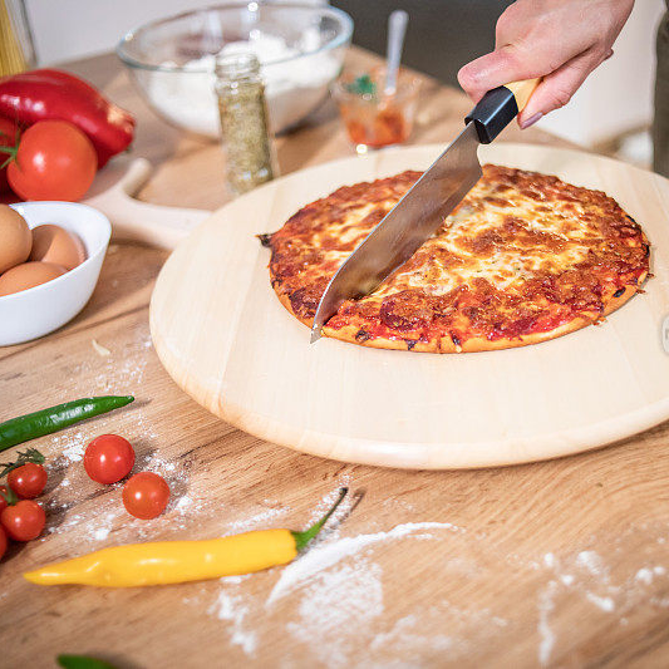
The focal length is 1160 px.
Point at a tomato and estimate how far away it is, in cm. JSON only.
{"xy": [53, 162], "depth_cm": 90.8}
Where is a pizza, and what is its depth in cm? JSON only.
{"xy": [467, 262], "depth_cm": 78.8}
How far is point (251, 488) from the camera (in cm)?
70.0
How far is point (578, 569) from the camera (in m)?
0.640
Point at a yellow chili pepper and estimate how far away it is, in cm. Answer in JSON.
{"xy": [181, 559], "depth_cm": 63.7}
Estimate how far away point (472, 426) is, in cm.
67.6
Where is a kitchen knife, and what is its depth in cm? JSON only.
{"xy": [423, 202], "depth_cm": 79.4}
